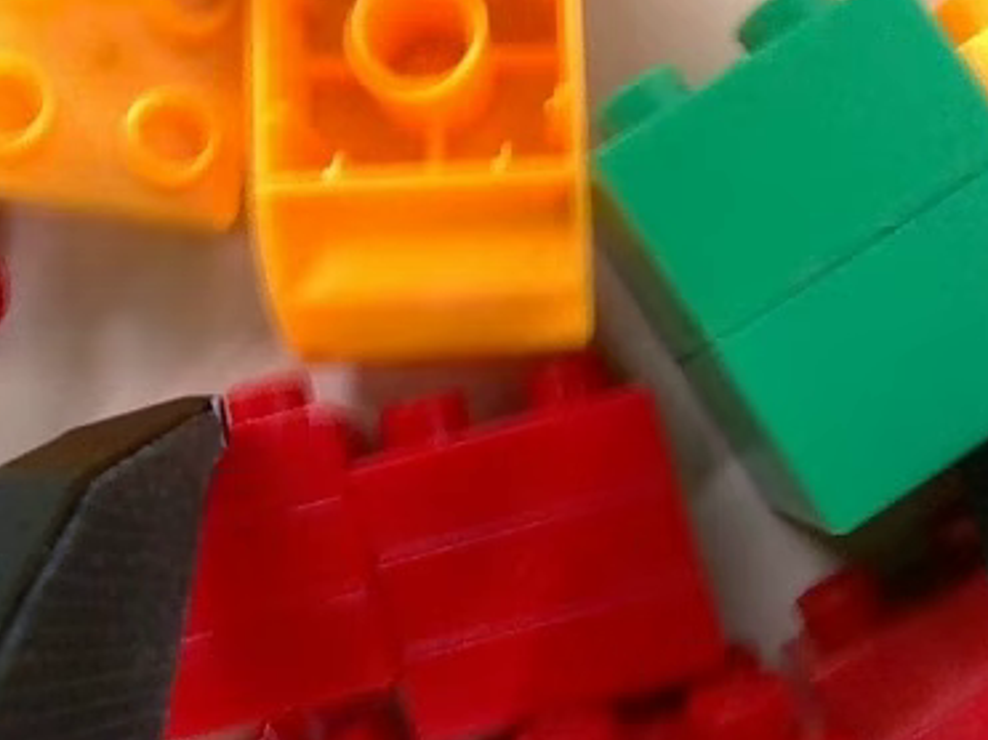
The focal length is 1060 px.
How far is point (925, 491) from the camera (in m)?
0.104
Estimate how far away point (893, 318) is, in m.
0.086
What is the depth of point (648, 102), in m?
0.092
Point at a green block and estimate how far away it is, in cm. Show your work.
Location: (741, 187)
Opposite edges: (733, 71), (848, 253)
Size in the image = sqrt((848 - 733)^2 + (253 - 71)^2) = 215 px
True size: about 1.8 cm
Distance from the camera = focal length * true size / size in the image = 1060 * 1.8 / 215 = 8.9 cm
